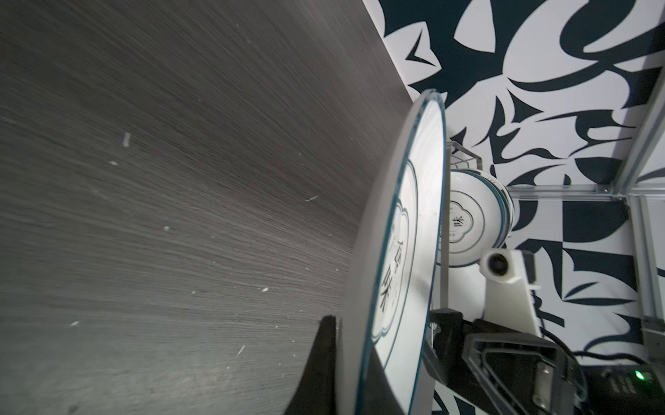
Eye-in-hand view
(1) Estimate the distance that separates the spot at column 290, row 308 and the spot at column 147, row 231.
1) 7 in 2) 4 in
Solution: 1)
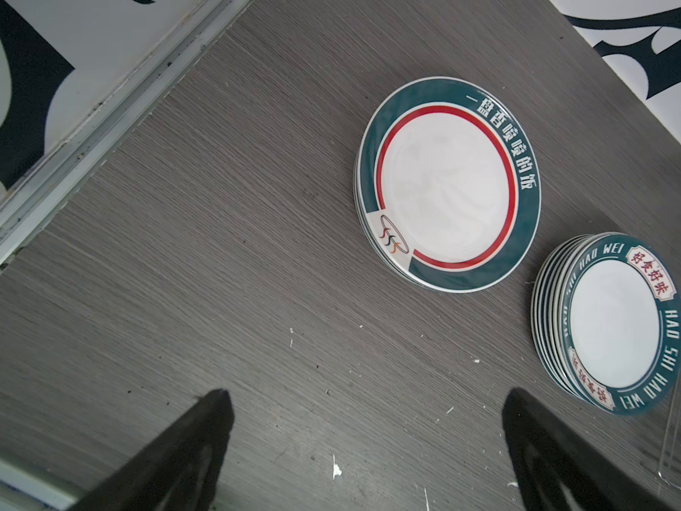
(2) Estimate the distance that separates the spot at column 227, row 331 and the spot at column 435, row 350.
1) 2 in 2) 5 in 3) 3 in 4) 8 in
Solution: 4)
